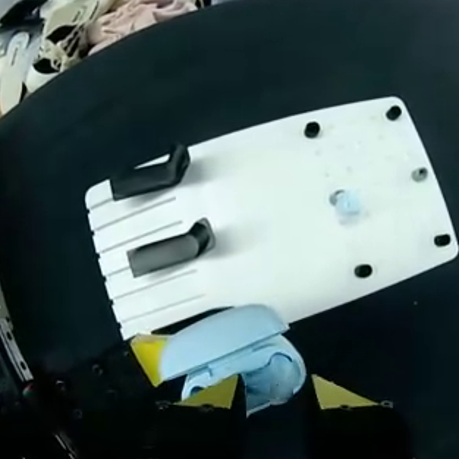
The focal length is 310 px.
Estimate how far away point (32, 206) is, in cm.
23.3
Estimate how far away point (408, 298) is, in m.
0.251
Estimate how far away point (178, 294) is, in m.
0.232
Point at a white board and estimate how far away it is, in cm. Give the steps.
Location: (261, 182)
Edges: (240, 130), (298, 318)
Span in the image = √((298 − 240)² + (318 − 130)²) = 197 px
Real span ≈ 15.9 cm
Distance = focal length × real span / span in the image = 310 × 15.9 / 197 = 25.0 cm
